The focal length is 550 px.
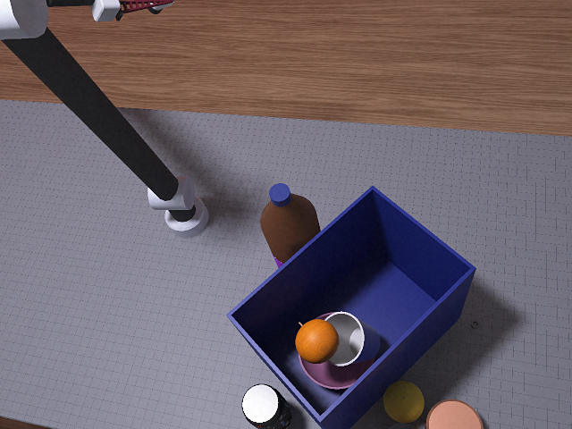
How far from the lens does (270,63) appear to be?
225.8 cm

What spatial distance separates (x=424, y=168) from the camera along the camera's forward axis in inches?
43.92

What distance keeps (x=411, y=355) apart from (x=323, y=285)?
0.650 feet

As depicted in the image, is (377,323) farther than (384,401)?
Yes

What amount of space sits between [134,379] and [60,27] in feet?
7.01

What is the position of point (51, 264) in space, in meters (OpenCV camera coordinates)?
(-0.490, 0.104, 1.151)

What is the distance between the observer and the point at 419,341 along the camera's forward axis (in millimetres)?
831

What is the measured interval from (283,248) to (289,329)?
8.91 inches

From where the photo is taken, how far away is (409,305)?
980 millimetres

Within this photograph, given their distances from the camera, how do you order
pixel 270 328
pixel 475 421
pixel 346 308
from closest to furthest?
pixel 475 421
pixel 270 328
pixel 346 308

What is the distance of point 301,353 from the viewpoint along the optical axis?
831mm

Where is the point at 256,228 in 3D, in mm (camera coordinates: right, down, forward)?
(-59, 28, 1112)

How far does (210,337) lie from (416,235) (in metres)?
0.43

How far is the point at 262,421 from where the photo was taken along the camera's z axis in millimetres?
819

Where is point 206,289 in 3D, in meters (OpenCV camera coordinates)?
(-0.155, 0.144, 1.065)

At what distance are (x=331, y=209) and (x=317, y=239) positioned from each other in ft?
0.91

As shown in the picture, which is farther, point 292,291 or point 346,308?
point 346,308

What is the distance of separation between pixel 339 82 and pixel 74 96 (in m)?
1.56

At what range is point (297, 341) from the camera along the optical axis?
2.744 ft

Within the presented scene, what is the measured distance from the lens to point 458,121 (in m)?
1.97

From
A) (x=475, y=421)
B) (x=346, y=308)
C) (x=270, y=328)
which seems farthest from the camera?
(x=346, y=308)

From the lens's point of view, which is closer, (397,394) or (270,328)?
(397,394)

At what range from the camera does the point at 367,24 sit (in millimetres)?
2275
